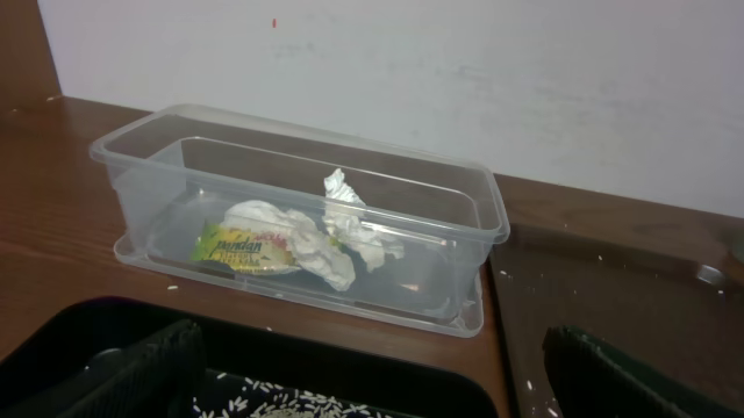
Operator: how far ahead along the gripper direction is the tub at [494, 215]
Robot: Along the gripper's pointing direction, the tub at [494, 215] lies ahead of the fingertips by 7.7 in.
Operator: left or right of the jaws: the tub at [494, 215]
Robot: The tub at [494, 215] is positioned to the gripper's right.
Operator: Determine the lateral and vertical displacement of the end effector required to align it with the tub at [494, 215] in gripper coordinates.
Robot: To line the gripper up with the tub at [494, 215] in its own frame, it should move 3.7 in to the right and 2.5 in down.
